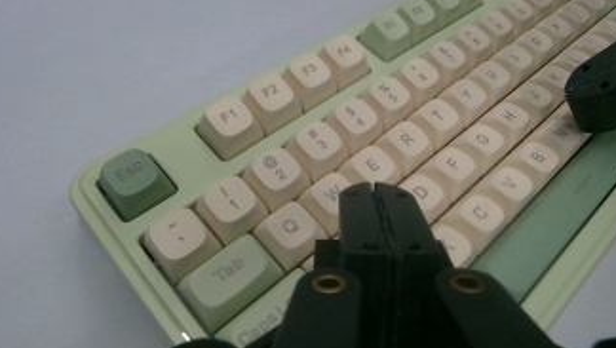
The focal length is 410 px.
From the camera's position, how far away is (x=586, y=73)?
5.78 inches

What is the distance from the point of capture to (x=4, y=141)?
18.9cm

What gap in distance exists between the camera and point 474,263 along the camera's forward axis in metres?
0.13

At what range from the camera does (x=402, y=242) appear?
75 millimetres

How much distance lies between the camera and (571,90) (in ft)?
0.48

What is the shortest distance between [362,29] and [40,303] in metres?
0.17

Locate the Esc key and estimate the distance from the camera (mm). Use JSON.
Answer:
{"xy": [135, 181], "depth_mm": 133}

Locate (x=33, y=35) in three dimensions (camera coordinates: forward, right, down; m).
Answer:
(0.233, -0.148, -0.075)

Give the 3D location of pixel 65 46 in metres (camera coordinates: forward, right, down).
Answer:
(0.229, -0.128, -0.067)

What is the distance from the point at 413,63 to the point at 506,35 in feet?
0.19

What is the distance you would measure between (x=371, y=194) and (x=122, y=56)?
0.19m

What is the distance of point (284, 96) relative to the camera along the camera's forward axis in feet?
0.52

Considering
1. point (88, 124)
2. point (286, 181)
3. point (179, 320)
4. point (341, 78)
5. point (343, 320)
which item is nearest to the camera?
point (343, 320)

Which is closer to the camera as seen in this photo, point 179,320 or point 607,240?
point 179,320

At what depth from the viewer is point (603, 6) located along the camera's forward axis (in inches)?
8.46

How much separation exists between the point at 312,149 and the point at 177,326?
0.07 m

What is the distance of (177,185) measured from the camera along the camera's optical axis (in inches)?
5.63

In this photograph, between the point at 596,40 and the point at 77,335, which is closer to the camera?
the point at 77,335
